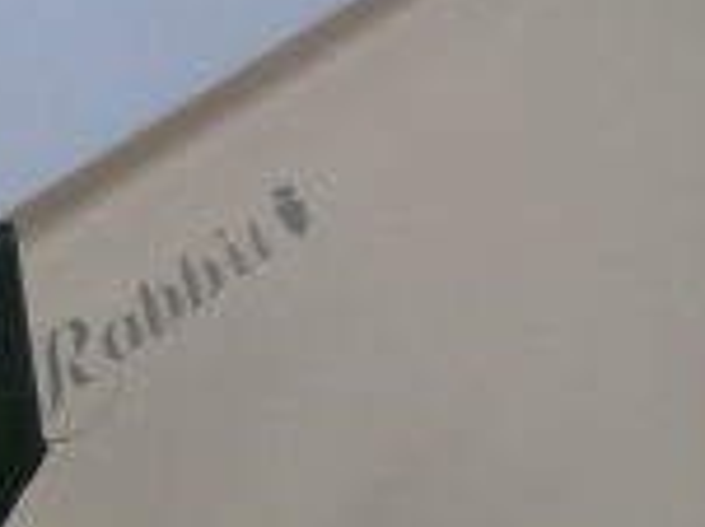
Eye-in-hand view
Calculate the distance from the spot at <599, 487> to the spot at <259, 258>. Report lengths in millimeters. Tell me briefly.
About 108 millimeters apart.
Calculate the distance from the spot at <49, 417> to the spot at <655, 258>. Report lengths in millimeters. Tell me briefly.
About 163 millimeters apart.
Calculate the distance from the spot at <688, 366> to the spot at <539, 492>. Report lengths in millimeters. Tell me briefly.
About 52 millimeters apart.
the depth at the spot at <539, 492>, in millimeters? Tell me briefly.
230 millimeters.
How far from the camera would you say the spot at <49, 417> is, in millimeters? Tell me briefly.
Maybe 249 millimeters.
